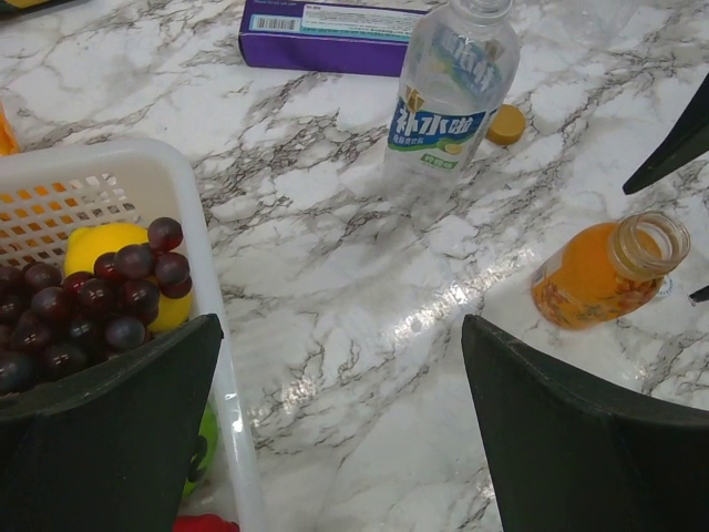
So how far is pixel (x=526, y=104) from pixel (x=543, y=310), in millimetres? ~216 millimeters
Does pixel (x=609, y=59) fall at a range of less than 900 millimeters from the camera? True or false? True
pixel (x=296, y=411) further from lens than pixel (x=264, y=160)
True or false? False
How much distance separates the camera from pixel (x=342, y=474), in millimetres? ~306 millimeters
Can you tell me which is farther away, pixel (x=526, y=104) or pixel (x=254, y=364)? Pixel (x=526, y=104)
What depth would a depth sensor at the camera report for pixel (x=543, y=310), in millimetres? ~348 millimeters
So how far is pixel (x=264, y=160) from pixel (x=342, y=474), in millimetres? ~270 millimeters
